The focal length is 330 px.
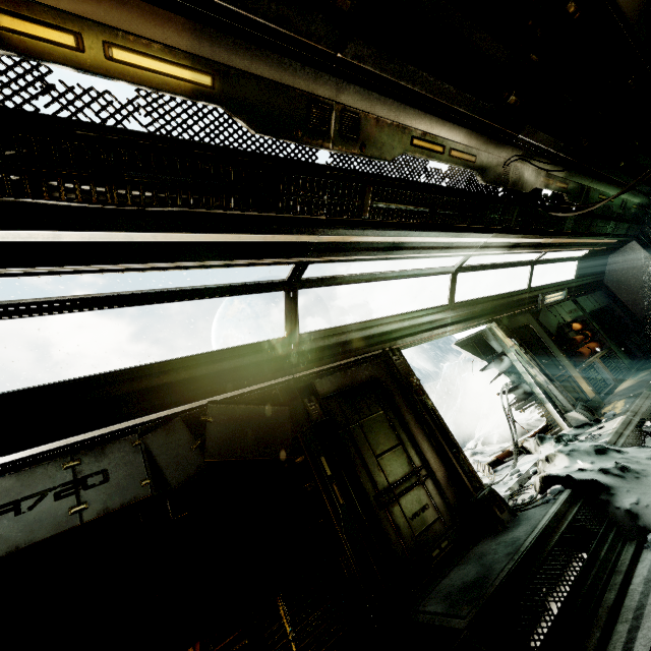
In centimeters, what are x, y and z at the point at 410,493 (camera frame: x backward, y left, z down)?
(-417, -109, 216)

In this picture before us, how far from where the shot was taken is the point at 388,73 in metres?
3.18

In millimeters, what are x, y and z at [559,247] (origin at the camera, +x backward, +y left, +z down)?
(-8172, -5886, -1954)

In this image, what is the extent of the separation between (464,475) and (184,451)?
358 centimetres

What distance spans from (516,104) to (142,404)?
207 inches

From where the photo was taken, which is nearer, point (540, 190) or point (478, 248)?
point (478, 248)

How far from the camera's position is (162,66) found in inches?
82.4

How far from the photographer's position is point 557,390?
6.73m

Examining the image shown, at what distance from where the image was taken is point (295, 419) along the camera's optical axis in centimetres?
400

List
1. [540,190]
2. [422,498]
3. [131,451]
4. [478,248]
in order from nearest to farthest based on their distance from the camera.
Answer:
[131,451] < [422,498] < [478,248] < [540,190]

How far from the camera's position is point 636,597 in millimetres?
2742

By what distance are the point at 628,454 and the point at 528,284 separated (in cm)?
487

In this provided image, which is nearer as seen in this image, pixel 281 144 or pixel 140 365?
pixel 281 144

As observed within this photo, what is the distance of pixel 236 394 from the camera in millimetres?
3805

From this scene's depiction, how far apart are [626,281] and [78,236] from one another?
16397mm

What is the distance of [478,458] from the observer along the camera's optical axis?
900 centimetres

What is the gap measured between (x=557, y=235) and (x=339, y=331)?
5932 millimetres

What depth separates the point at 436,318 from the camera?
607cm

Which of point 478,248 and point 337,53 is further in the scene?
point 478,248

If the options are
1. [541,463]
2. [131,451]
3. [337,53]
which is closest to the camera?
[337,53]

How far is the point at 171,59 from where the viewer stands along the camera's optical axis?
2111 mm

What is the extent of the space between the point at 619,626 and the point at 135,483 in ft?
13.7

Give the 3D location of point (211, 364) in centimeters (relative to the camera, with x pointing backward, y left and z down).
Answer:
(-354, 124, 43)
